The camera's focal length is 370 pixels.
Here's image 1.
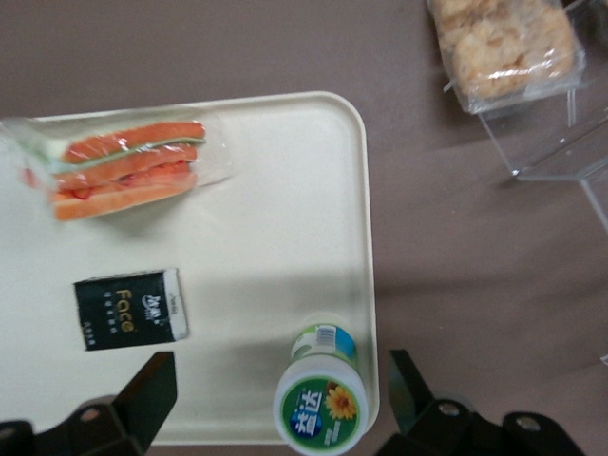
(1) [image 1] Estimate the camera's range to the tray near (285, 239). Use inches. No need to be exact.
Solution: About 11 inches.
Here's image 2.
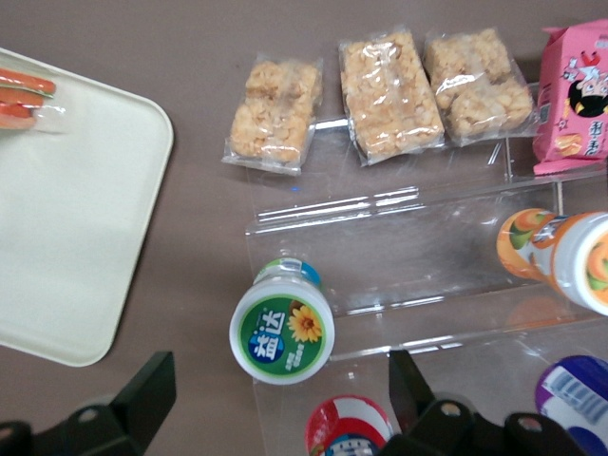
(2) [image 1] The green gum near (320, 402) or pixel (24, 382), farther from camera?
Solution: Pixel (24, 382).
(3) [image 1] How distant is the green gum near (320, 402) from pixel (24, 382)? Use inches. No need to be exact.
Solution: About 11 inches.
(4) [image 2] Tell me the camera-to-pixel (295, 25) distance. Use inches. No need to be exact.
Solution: About 13 inches.
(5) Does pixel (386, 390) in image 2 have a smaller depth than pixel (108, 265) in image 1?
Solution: No.
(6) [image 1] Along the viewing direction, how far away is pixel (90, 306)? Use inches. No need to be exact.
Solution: About 11 inches.
